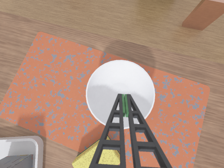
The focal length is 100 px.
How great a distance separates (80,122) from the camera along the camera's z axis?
25.7 cm

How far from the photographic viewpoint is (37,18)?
4.533ft

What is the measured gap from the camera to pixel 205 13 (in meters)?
1.043

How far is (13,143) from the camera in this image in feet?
0.831

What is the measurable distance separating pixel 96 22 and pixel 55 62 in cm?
130.7

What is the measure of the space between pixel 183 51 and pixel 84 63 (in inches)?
55.14

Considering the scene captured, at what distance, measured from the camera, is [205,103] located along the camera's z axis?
252 millimetres

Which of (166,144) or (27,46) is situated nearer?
(166,144)

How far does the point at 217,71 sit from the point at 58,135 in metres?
0.465

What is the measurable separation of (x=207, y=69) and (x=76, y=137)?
0.400 meters

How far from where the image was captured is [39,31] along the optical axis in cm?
30.6

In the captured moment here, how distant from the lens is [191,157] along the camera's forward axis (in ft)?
0.767

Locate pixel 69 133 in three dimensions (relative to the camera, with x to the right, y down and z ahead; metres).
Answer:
(-0.112, 0.131, 0.254)

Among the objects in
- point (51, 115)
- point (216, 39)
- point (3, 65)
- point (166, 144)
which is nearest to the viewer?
point (166, 144)

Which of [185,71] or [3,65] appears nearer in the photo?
[185,71]

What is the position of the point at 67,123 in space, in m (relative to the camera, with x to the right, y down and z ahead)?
(-0.118, 0.106, 0.258)

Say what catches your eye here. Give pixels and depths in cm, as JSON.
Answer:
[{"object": "bowl", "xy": [116, 83], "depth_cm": 26.6}, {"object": "sponge", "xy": [88, 154], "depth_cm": 21.7}]

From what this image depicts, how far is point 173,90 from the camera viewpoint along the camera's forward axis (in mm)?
261
